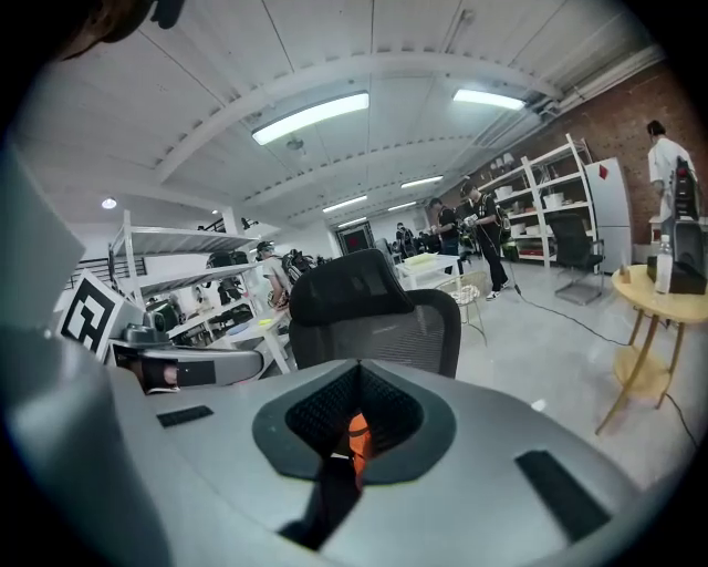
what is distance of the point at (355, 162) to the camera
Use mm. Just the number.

2857

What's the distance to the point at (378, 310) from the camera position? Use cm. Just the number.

41.5

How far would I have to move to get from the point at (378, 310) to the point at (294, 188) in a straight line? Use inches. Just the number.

137.6

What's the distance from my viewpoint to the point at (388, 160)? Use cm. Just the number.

295.4

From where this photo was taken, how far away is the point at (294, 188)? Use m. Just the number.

3.030

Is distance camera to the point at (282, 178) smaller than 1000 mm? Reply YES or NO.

NO

